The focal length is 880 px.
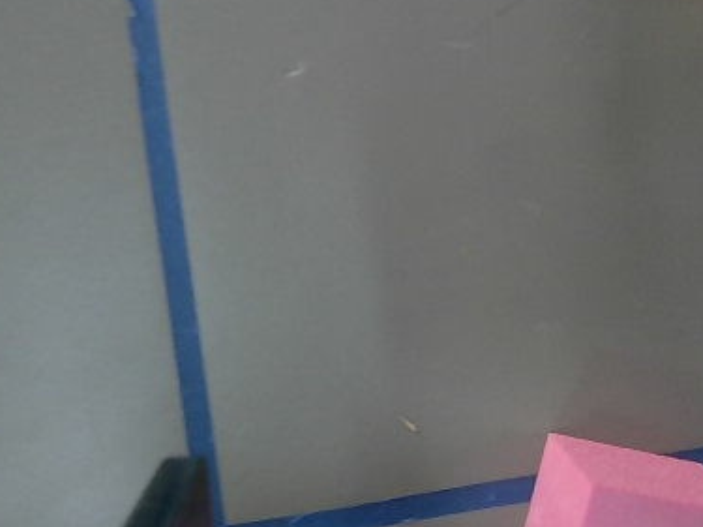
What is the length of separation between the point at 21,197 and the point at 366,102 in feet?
0.417

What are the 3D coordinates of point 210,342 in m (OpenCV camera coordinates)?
(-0.051, 0.028, 0.321)

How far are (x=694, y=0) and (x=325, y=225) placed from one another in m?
0.157

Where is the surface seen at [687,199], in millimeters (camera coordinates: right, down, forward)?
(123, -23, 315)

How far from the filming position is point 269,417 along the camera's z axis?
12.68 inches

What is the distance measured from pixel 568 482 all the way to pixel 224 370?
0.128 meters

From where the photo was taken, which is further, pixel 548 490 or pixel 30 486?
pixel 30 486

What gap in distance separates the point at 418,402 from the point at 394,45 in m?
0.129

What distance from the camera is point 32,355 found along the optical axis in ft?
1.057

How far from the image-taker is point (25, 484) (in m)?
0.324

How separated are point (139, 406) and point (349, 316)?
0.270 ft

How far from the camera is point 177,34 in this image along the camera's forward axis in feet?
1.036

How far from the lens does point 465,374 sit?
12.60 inches

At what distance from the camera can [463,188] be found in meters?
0.317

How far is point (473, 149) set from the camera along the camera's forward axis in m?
0.316

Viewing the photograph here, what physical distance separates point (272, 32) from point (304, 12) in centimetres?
1.4

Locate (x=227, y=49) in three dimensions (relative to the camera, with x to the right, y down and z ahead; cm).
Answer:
(-4.4, -7.6, 31.6)

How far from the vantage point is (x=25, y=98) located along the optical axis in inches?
12.51

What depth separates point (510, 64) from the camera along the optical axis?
314 millimetres
